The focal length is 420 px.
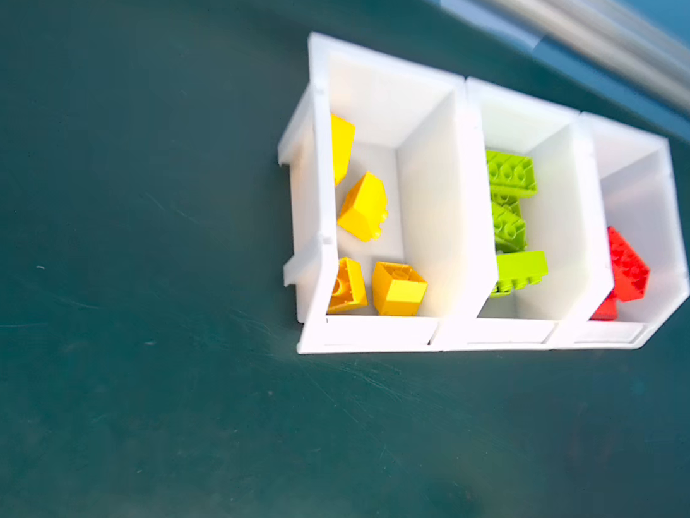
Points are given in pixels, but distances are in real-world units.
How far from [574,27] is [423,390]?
0.362 meters

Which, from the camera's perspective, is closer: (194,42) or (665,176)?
(194,42)

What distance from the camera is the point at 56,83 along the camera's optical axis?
28.1 centimetres

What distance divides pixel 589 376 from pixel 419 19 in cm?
36.6

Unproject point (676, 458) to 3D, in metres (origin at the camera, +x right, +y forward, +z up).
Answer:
(0.366, 0.462, -0.208)

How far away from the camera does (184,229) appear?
29.2 centimetres

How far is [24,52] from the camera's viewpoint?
278mm

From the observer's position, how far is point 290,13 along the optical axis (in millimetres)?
373

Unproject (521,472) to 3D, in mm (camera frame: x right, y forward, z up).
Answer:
(158, 365, -180)

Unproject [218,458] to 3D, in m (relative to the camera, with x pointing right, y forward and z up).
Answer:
(-0.084, 0.263, -0.124)

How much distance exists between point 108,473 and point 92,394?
0.150 ft

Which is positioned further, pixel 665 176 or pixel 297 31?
pixel 665 176

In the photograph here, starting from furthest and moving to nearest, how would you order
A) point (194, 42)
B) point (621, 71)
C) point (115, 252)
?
1. point (621, 71)
2. point (194, 42)
3. point (115, 252)

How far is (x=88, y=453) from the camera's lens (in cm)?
23.3

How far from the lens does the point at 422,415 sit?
336 millimetres

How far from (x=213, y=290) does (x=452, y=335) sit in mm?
181

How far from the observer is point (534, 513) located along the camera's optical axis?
36.1cm

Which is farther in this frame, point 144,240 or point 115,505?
point 144,240

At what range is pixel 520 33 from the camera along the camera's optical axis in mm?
484

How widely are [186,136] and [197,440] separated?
0.197 m

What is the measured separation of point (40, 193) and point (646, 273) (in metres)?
0.500

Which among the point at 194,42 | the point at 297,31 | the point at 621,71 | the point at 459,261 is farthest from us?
the point at 621,71

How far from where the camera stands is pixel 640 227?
431mm
